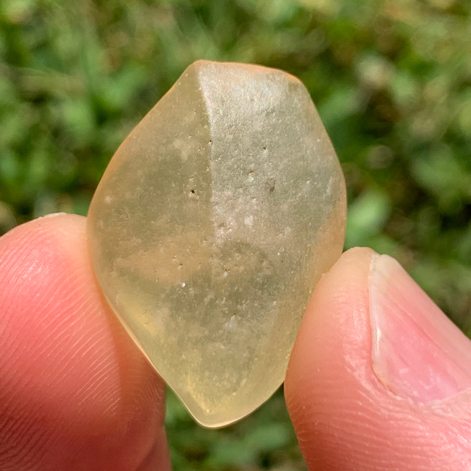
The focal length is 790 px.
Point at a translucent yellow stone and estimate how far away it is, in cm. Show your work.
Pixel: (220, 233)
Edge pixels: (198, 419), (237, 63)
Size in pixels = sqrt((237 - 198)^2 + (419 - 63)^2) = 358 px
Physical size: about 2.8 cm
Depth = focal length * physical size / size in pixels = 790 * 2.8 / 358 = 6.2 cm
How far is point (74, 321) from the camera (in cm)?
6.7
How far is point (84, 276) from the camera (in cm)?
6.7
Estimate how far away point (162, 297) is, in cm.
6.2
